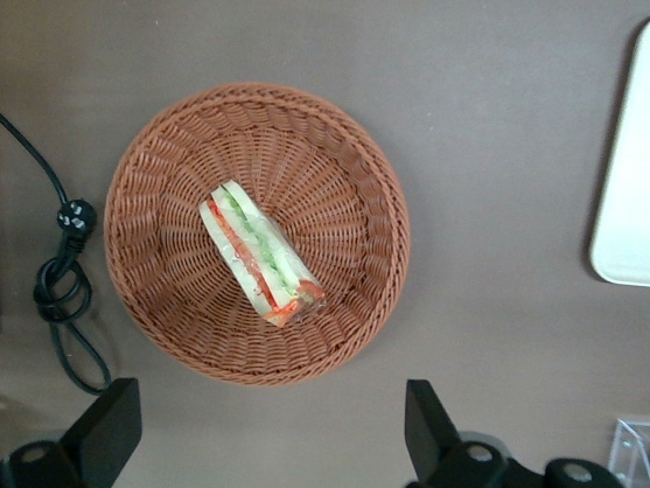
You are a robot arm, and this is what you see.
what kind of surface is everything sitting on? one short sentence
Everything is on a plain grey surface.
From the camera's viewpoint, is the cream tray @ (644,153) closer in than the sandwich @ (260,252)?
Nope
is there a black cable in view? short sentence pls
Yes, there is a black cable on the left side.
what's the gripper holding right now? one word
Nothing
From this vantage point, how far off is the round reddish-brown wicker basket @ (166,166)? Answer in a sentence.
From the lens, the round reddish-brown wicker basket @ (166,166) is about 17.6 in away.
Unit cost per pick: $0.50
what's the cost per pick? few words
$0.50 per pick
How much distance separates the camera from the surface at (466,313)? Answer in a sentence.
The depth of the surface at (466,313) is 19.5 in.
